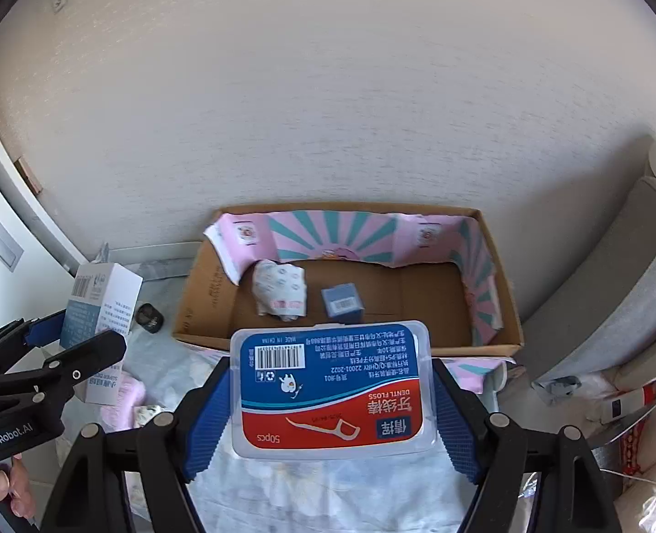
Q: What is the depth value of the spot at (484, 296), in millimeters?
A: Depth: 250 mm.
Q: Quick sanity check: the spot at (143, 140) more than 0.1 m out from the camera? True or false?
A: true
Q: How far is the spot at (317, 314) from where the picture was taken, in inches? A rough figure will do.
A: 12 in or so.
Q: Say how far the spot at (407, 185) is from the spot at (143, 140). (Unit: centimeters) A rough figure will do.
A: 28 cm or so.
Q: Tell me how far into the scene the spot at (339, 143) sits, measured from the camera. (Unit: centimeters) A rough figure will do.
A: 24 cm from the camera.
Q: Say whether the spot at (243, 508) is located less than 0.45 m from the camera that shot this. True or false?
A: true
